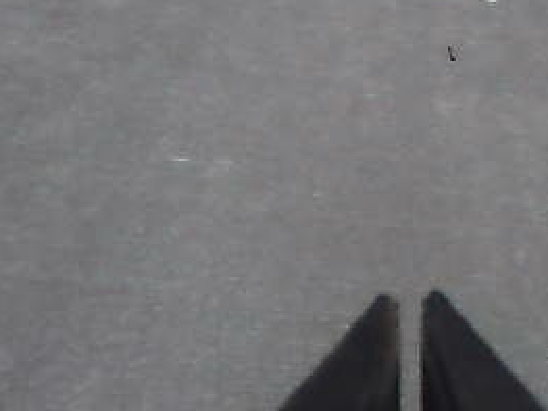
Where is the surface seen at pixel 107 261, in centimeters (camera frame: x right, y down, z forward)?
(-5.5, 1.8, 33.3)

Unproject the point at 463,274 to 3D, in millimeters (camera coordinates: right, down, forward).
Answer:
(68, 25, 340)

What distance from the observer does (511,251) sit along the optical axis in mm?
353

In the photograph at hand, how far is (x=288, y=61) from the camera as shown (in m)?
0.456

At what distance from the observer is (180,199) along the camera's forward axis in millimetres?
364

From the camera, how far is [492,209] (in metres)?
0.373

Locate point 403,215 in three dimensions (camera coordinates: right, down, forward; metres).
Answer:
(0.050, 0.004, 0.366)

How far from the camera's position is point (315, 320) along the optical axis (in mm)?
318

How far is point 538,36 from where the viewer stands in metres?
0.507

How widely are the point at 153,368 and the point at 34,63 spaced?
0.619 ft

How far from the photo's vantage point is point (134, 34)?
463 millimetres

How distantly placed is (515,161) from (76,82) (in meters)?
0.194

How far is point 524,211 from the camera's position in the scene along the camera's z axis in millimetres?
373

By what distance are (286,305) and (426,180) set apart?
0.095 m

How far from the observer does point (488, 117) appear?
43.0 centimetres

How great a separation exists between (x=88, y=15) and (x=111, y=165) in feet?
0.422

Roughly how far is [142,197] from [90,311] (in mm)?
61

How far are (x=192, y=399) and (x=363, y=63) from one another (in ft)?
0.736
